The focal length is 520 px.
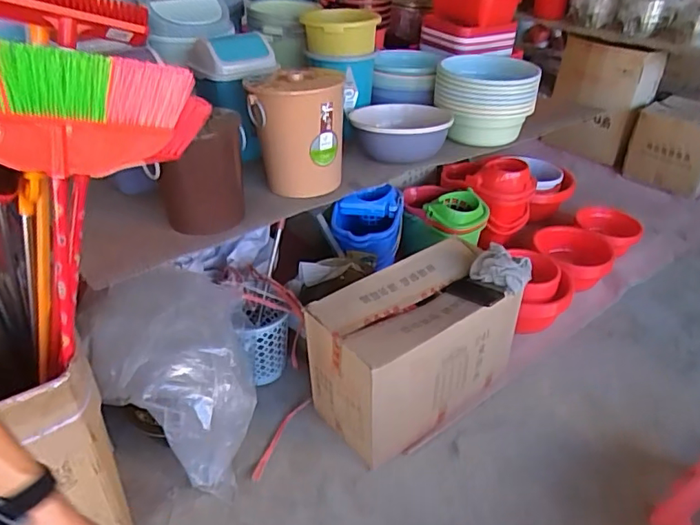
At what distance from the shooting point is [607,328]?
196.7 centimetres

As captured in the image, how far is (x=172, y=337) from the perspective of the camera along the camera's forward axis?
1.342 m

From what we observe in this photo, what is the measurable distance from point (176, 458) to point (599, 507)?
110.9 centimetres

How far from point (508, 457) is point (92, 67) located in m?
1.362

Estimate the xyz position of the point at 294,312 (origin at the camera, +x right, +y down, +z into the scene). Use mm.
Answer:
(-171, 156, 1637)

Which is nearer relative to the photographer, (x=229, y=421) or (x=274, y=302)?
(x=229, y=421)

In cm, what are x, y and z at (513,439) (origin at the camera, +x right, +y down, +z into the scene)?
(48.3, 52.3, 152.4)

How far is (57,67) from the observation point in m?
0.796

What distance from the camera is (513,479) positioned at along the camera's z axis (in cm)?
140.4

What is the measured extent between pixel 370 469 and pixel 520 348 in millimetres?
725

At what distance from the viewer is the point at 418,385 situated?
1385 millimetres

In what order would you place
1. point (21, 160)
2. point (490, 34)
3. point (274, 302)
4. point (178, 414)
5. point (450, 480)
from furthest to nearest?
point (490, 34) > point (274, 302) > point (450, 480) > point (178, 414) > point (21, 160)

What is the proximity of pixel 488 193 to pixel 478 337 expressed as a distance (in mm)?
834

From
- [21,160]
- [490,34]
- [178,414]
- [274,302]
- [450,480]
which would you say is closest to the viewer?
[21,160]

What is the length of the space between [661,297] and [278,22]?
1818 millimetres

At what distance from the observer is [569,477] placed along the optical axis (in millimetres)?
1407

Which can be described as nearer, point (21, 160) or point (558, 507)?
point (21, 160)

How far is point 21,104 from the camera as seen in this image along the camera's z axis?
2.630ft

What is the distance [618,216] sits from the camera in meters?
2.376

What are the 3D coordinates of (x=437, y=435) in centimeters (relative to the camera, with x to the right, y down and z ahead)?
(25.4, 50.4, 151.2)

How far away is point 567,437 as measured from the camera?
1529 millimetres

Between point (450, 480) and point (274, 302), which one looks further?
point (274, 302)

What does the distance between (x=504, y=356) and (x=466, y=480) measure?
39.4 cm
